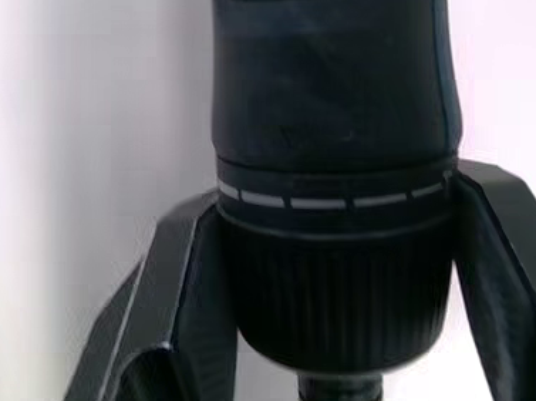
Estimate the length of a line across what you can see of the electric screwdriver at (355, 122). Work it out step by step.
True size: about 3.6 cm
Edge pixels: (211, 127), (460, 119)
Size in pixels = sqrt((460 - 211)^2 + (127 - 119)^2) = 249 px
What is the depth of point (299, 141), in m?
0.074
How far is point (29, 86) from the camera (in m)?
0.160
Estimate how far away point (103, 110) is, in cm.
15.9
